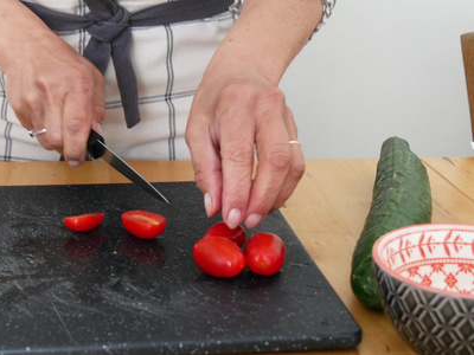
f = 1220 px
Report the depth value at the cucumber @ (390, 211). 1.16 m.
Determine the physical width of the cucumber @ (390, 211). 0.06 m.
